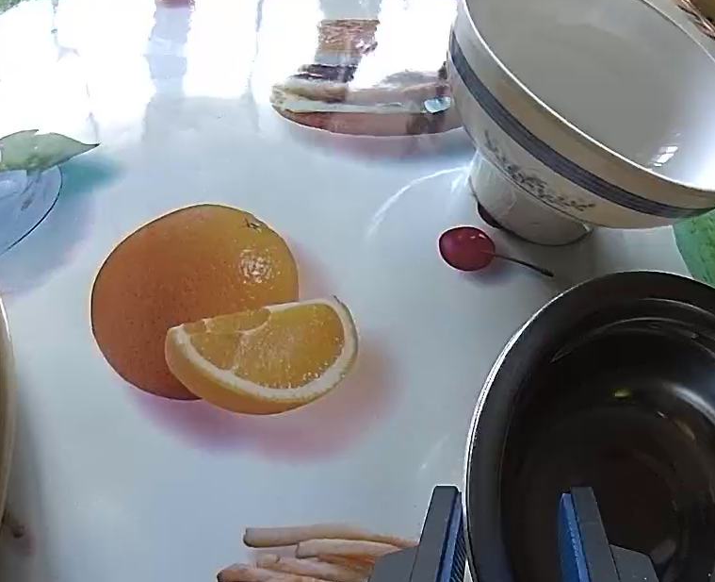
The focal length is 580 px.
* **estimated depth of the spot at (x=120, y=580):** 125 millimeters
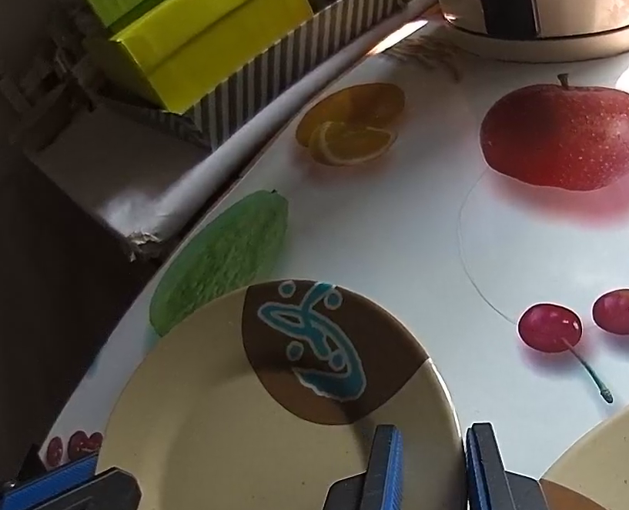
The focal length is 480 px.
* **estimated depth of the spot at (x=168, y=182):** 327 millimeters
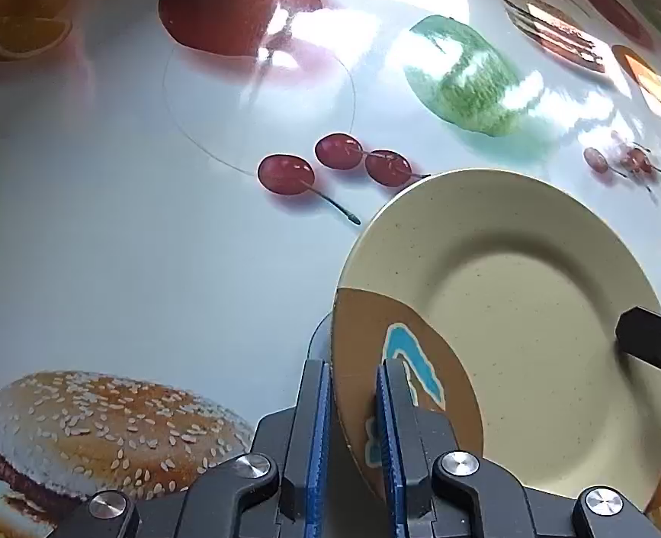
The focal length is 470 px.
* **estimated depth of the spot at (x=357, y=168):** 179 millimeters
